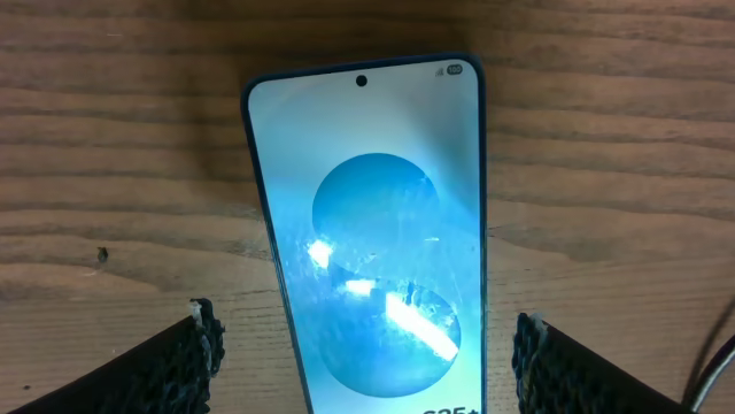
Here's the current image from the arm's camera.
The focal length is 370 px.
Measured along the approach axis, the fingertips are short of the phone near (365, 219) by 0.041 m.
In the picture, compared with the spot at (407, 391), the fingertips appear higher.
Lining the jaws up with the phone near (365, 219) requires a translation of 0.001 m left and 0.013 m up.
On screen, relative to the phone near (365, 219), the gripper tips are lower.
